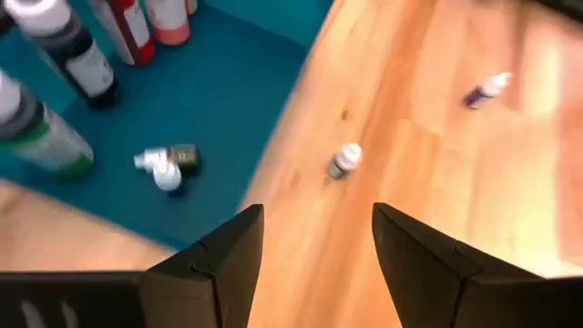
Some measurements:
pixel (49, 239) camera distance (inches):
8
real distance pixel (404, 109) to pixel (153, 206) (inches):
10
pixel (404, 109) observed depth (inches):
12
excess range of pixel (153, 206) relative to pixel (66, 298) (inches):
8
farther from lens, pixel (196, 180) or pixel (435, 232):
pixel (196, 180)
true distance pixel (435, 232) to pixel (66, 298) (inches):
3
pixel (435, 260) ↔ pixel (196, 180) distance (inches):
8
